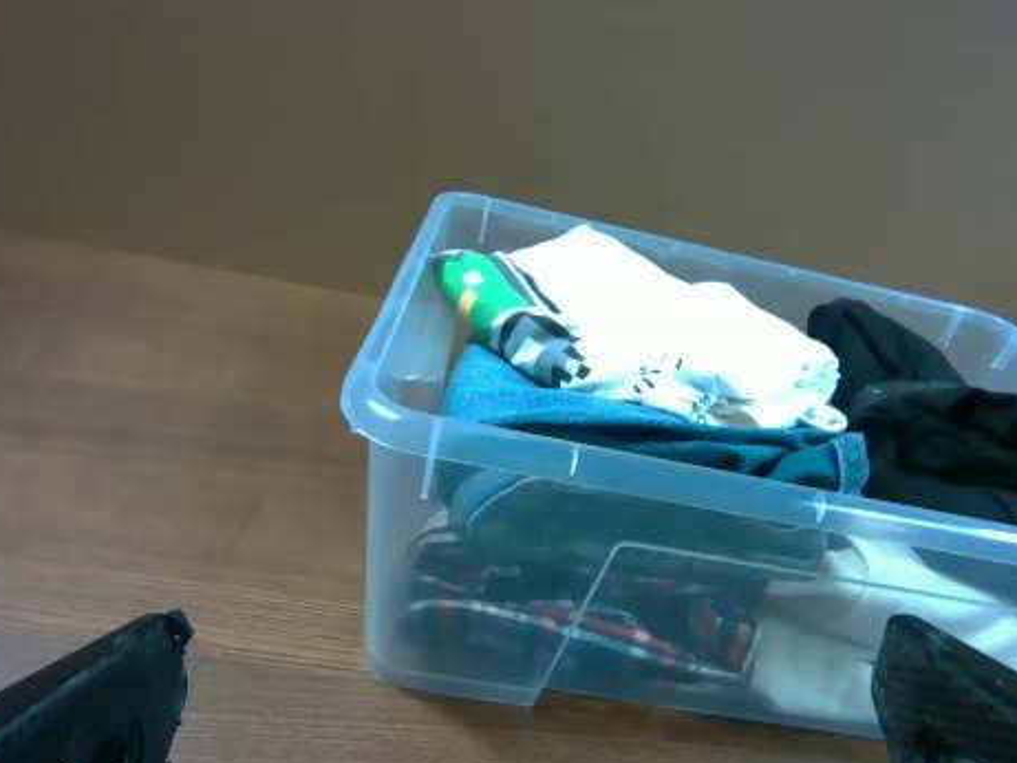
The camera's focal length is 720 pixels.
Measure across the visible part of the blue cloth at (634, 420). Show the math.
Physical size ≈ 16.2 cm
Edge pixels: (454, 378), (866, 474)
Size in the image = √((866 − 454)² + (474 − 378)²) = 423 px
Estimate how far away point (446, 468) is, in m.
0.222
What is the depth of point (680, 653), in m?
0.281
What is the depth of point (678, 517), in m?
0.234
